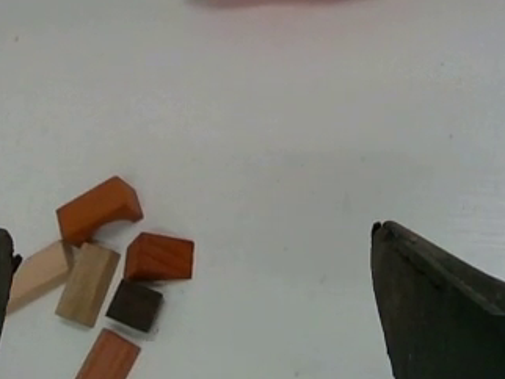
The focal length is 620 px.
Which horizontal side of the robot's hand does the near-black brown block at (137, 303) occupy in the photo?
Left.
If the robot moves its gripper to the left, does the gripper head away from the orange-brown block at (112, 201)?
No.
Should the orange-brown block at (112, 201) go down or up in the frame in order to reach the near-black brown block at (137, 303)?
Down.
Will the fingertips go beyond the near-black brown block at (137, 303) if the gripper is pushed forward 0.09 m?
No.
